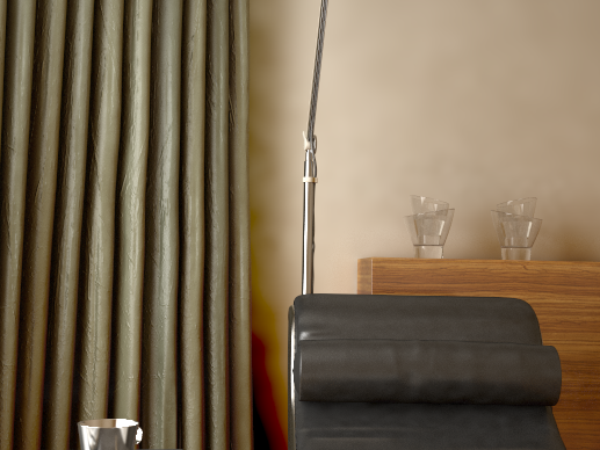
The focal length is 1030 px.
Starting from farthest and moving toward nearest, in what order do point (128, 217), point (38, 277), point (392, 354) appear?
1. point (128, 217)
2. point (38, 277)
3. point (392, 354)

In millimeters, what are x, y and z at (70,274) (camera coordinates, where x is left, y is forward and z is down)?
(612, 2734, 131)

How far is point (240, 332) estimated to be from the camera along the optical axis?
3097 mm

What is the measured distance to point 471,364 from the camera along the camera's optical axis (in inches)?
85.1

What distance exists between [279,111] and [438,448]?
5.11ft

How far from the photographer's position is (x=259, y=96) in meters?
3.38

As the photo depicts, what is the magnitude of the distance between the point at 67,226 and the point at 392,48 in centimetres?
129

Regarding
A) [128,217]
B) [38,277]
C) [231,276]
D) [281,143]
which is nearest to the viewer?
[38,277]

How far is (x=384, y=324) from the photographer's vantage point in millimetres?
2333

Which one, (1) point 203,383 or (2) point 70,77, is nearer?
(2) point 70,77

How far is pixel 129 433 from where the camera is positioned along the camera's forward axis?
5.34ft

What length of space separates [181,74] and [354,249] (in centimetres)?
82

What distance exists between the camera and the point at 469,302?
2.42m

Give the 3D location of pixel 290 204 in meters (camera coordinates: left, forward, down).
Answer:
(0.03, 3.37, -0.07)

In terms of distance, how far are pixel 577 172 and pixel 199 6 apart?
4.49 ft

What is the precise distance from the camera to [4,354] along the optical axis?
101 inches

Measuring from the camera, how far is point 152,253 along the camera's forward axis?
293 cm

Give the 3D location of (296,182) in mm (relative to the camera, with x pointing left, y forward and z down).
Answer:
(11, 3374, -140)

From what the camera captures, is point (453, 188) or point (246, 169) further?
point (453, 188)

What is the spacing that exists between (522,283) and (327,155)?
805 millimetres

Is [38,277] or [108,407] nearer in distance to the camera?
[38,277]

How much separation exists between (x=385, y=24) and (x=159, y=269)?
116 centimetres

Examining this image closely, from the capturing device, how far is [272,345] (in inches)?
132
